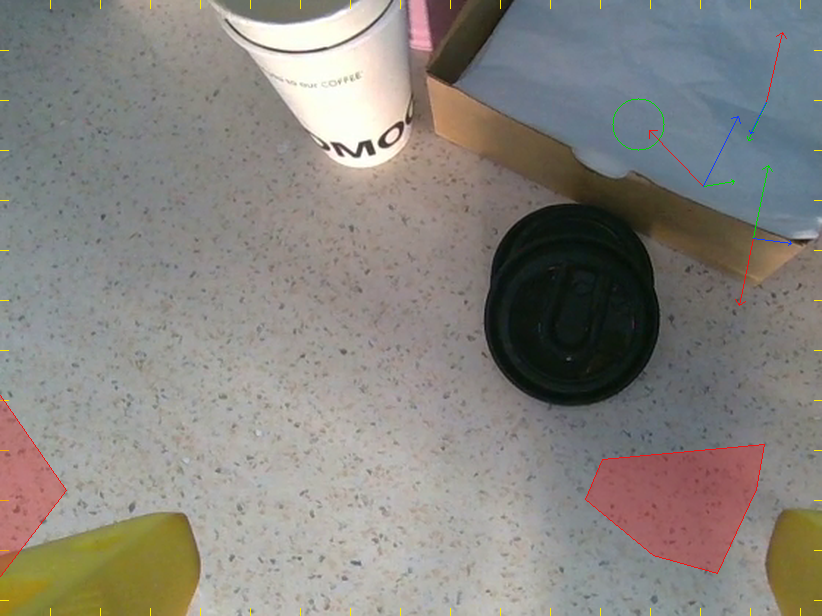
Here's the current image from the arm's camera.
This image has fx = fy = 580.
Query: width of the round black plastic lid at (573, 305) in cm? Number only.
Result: 8.6
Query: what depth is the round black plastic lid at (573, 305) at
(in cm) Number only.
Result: 29.0
